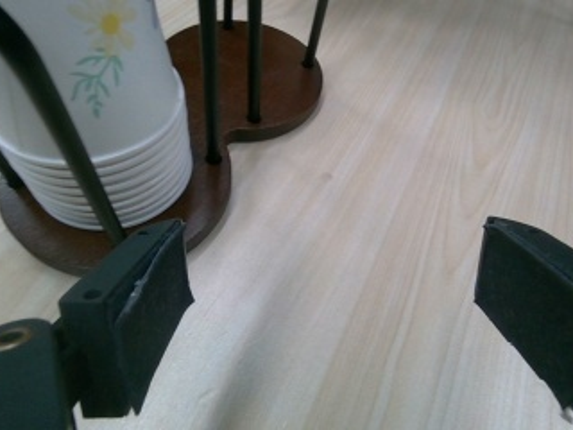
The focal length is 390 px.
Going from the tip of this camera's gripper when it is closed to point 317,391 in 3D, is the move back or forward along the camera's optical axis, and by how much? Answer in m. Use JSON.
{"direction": "forward", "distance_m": 0.044}

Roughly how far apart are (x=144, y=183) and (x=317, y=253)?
0.284 feet

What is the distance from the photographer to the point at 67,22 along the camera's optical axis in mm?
104

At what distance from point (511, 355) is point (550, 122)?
18.2 centimetres

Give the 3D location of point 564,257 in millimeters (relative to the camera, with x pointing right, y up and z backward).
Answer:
(52, -8, -71)

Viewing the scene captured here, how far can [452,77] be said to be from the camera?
0.936 feet

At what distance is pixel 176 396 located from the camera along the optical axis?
0.15 m

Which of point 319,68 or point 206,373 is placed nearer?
point 206,373

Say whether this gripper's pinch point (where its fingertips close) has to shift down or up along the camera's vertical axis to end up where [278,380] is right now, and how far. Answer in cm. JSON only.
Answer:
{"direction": "down", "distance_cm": 6.0}

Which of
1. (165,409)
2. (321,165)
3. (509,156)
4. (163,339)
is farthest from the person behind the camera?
(509,156)

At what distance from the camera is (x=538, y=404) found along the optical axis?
163 millimetres

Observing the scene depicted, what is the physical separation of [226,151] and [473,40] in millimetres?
244

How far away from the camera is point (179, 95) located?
0.517 feet

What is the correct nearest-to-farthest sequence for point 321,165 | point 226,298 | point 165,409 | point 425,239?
point 165,409
point 226,298
point 425,239
point 321,165

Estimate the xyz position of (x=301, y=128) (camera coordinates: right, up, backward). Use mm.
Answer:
(9, 53, -239)

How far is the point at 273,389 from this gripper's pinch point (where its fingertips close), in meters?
0.08

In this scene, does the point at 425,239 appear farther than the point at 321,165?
No

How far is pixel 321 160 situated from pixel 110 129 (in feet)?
0.41

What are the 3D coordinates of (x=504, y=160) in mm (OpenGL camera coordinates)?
(138, 35, -243)

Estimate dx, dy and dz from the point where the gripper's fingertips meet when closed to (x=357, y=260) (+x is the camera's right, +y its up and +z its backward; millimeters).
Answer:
(23, -15, -79)

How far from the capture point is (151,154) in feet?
0.49

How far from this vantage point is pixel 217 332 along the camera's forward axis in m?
0.17

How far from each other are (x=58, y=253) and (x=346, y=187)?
0.14 m

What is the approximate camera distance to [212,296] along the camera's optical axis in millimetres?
174

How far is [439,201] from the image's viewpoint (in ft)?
0.72

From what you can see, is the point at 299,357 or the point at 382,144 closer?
the point at 299,357

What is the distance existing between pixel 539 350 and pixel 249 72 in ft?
0.55
